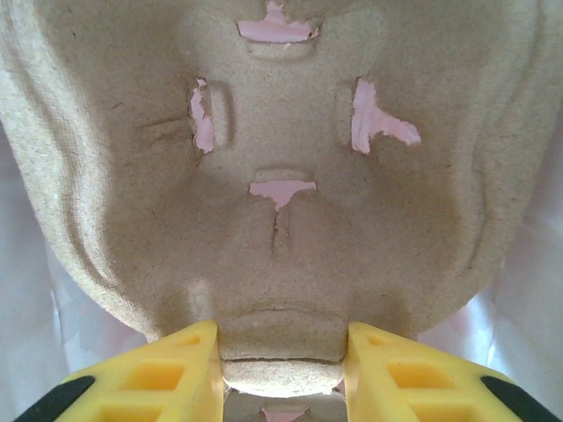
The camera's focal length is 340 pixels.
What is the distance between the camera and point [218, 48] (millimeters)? 98 mm
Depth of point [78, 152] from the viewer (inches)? 2.9 in
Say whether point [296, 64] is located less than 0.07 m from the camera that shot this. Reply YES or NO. NO
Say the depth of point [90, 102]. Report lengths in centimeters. 7.2 cm
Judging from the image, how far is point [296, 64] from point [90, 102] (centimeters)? 5.8 cm
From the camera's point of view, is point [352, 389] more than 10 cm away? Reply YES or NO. NO
